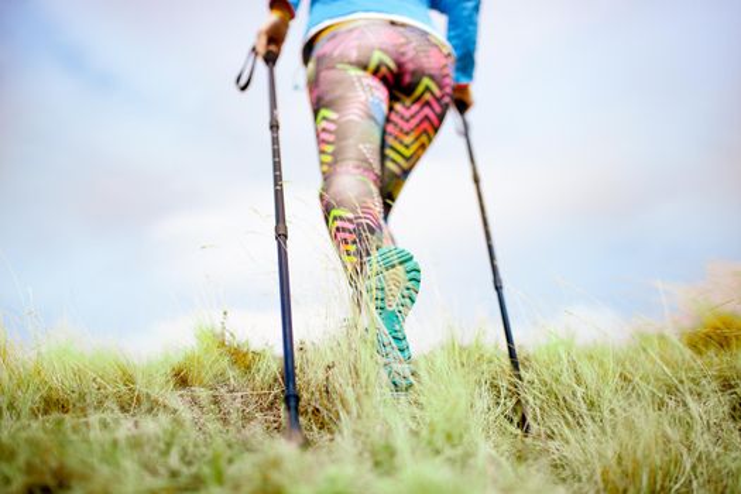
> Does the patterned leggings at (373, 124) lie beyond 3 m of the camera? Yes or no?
No
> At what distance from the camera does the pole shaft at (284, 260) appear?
Estimated at 1.48 m.
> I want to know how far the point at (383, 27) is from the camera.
About 1.64 m from the camera.
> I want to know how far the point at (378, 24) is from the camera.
1.64 m, roughly.
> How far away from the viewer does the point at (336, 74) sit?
That's 1.61 m.
